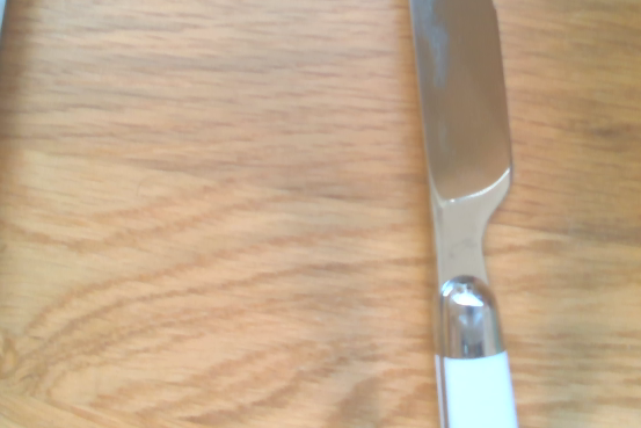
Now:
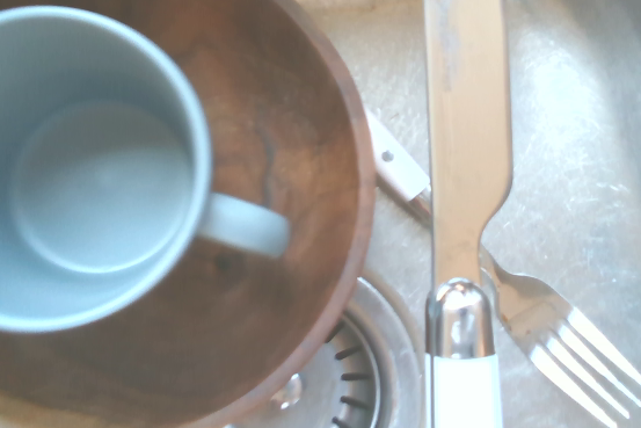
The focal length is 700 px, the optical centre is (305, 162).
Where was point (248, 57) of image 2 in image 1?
out of view
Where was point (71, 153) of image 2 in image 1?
out of view
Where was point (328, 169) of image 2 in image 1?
out of view
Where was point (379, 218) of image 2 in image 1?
out of view
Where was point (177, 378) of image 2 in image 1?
out of view
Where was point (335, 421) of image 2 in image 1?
out of view
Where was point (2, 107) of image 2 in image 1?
out of view
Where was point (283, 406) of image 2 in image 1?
out of view
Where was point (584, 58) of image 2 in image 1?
out of view
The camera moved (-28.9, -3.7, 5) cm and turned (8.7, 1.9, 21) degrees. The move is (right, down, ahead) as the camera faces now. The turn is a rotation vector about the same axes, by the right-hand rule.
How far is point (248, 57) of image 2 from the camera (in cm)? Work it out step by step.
In image 1: out of view, so can't triangulate
Depth by eye: about 27.9 cm
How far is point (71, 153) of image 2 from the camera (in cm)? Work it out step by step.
In image 1: out of view, so can't triangulate
Depth by eye: about 27.7 cm
